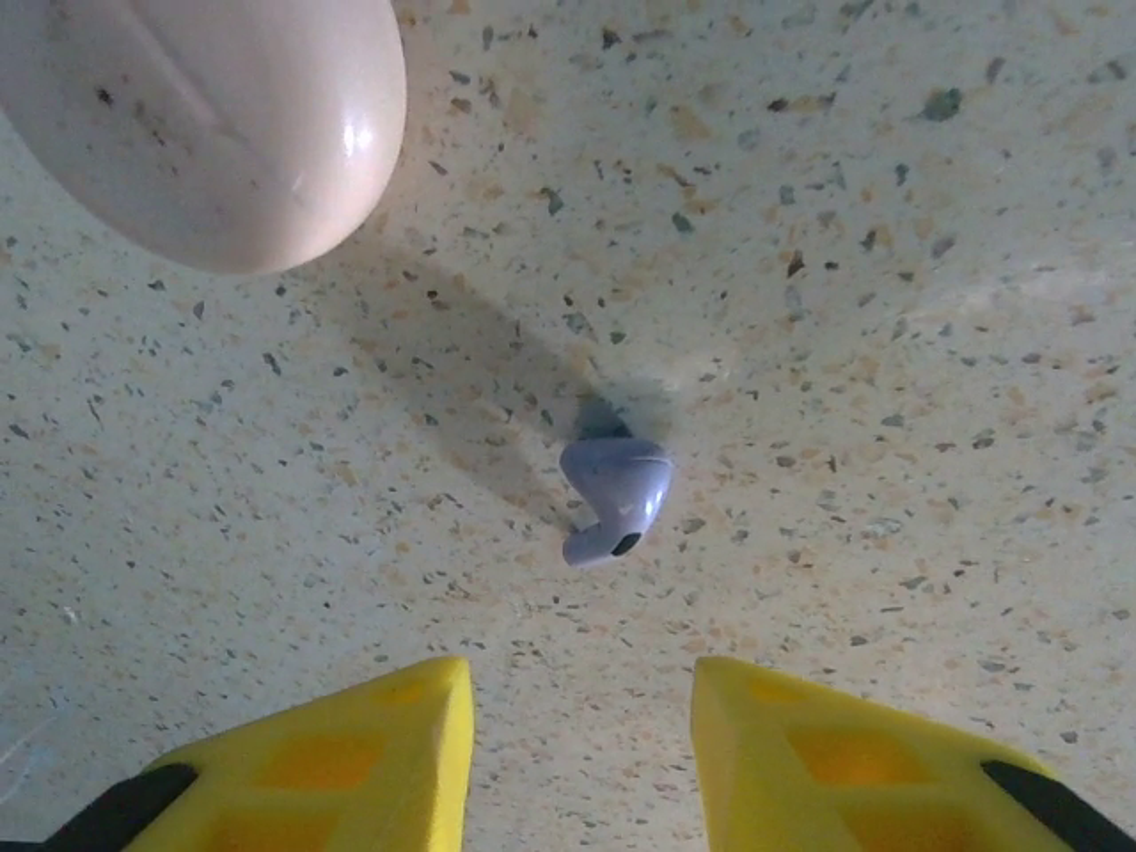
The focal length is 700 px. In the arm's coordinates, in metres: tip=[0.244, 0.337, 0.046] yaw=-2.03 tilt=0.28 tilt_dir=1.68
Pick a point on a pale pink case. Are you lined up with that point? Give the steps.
Pale pink case: pixel (205, 107)
Where the gripper would land: (615, 564)
Gap right in the picture ~ -0.043 m
Gap up in the picture ~ 0.068 m
Picture right, in the arm's axes = (cos(yaw), sin(yaw)) = (cos(-2.03), sin(-2.03)) = (-0.443, -0.896)
Picture up, in the arm's axes = (-sin(yaw), cos(yaw)) = (0.896, -0.443)
Move = gap right * picture right + gap up * picture up = -0.043 * (-0.443, -0.896) + 0.068 * (0.896, -0.443) = (0.080, 0.008) m
Target = tip + move = (0.244, 0.337) + (0.080, 0.008) = (0.324, 0.345) m
Length of the move = sqrt(0.080**2 + 0.008**2) = 0.080 m
Lined up (within 0.02 m)? 0.080 >= 0.02, so no
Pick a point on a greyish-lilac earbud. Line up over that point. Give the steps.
Greyish-lilac earbud: pixel (616, 499)
Where the gripper would land: (615, 564)
Gap right in the picture ~ 0.000 m
Gap up in the picture ~ 0.012 m
Picture right, in the arm's axes = (cos(yaw), sin(yaw)) = (cos(-2.03), sin(-2.03)) = (-0.443, -0.896)
Picture up, in the arm's axes = (-sin(yaw), cos(yaw)) = (0.896, -0.443)
Move = gap right * picture right + gap up * picture up = 0.000 * (-0.443, -0.896) + 0.012 * (0.896, -0.443) = (0.011, -0.005) m
Target = tip + move = (0.244, 0.337) + (0.011, -0.005) = (0.255, 0.332) m
Length of the move = sqrt(0.011**2 + (-0.005)**2) = 0.012 m
Lined up already (within 0.02 m)? 0.012 < 0.02, so yes
